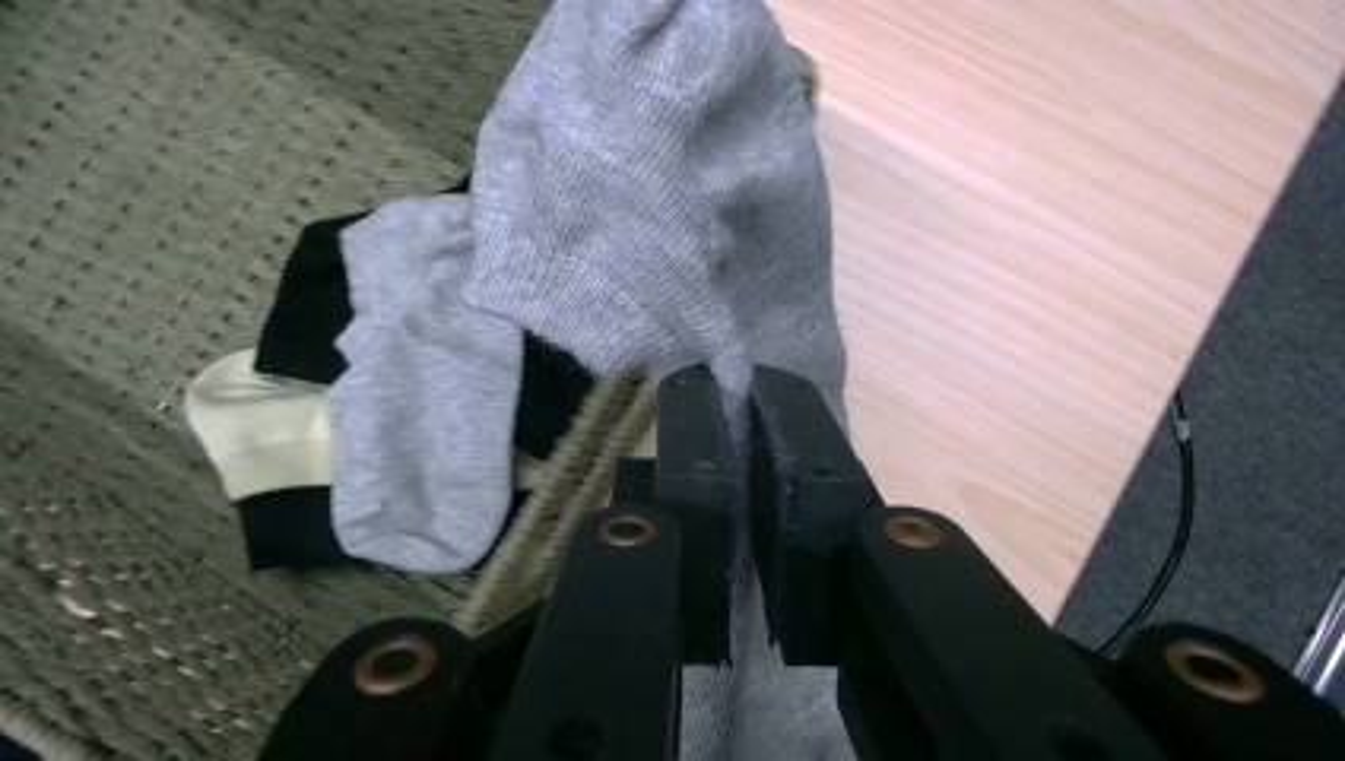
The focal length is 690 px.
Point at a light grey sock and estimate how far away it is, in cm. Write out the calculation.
Position in the image: (423, 401)
Edge pixels: (410, 570), (441, 197)
Size in the image = √((441 - 410)² + (570 - 197)²) = 374 px
Actual size ≈ 14.0 cm
Depth = focal length · actual size / size in the image = 690 · 14.0 / 374 = 25.8 cm
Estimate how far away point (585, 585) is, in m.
0.064
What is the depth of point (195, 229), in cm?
31.3
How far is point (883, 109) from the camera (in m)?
0.307
